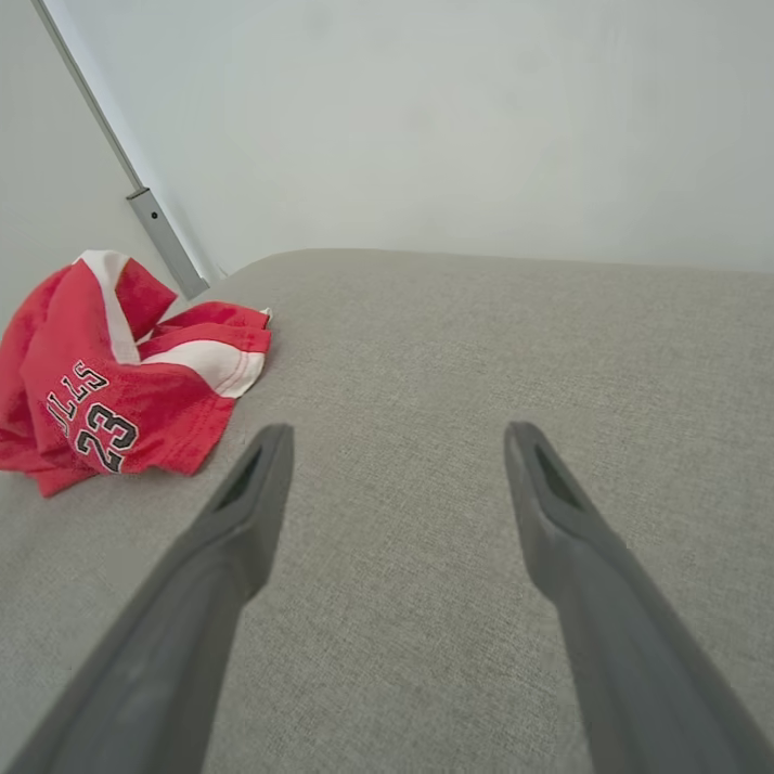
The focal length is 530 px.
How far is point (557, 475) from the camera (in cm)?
9.3
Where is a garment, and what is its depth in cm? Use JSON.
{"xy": [115, 385], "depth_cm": 29.9}
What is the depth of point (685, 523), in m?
0.207
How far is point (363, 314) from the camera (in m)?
0.404
